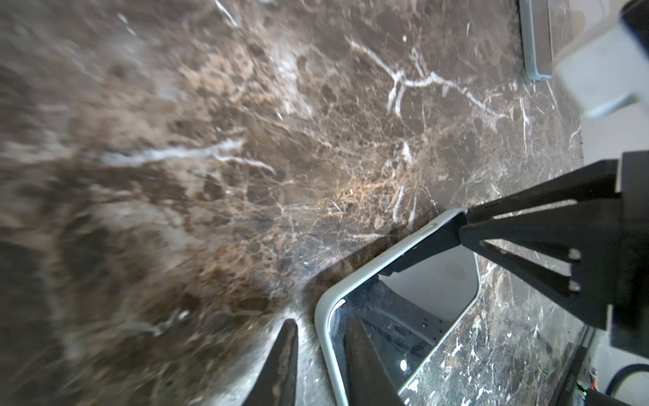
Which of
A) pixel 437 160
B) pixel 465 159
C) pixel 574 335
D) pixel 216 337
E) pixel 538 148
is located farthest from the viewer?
pixel 574 335

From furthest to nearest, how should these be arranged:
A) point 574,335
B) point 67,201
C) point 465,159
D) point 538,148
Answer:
point 574,335
point 538,148
point 465,159
point 67,201

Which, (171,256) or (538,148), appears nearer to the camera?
(171,256)

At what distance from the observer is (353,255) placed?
0.133m

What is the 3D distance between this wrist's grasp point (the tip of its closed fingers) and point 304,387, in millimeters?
42

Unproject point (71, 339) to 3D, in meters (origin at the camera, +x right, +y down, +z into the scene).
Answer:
(-0.079, 0.041, 0.072)

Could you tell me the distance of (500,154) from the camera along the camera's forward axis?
24.1cm

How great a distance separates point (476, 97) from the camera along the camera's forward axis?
0.713ft

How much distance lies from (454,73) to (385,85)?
0.093m

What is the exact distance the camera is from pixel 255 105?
10.5cm

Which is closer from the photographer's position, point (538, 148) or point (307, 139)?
point (307, 139)

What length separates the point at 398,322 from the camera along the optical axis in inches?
5.39

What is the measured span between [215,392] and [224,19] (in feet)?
0.483

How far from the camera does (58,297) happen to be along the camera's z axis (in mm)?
71

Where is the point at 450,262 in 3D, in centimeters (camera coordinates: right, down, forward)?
(10.1, 4.3, 17.8)

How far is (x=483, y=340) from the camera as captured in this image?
0.213 m

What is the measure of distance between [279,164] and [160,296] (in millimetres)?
69

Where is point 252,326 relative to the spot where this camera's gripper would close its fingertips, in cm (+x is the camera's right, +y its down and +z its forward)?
(-3.0, 0.1, 0.8)

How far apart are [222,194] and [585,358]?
590mm

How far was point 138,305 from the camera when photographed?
0.081 meters

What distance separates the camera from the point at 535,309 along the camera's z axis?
0.287 m

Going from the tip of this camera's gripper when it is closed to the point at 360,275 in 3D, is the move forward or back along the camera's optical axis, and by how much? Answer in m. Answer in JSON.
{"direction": "forward", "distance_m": 0.031}

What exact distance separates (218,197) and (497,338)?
28.8cm

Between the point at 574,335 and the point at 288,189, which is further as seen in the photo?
the point at 574,335

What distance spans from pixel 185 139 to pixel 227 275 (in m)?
0.055

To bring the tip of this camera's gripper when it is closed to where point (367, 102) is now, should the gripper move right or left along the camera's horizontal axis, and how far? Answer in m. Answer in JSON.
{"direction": "right", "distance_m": 0.030}

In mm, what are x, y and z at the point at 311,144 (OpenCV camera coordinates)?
(-5, -28, 120)
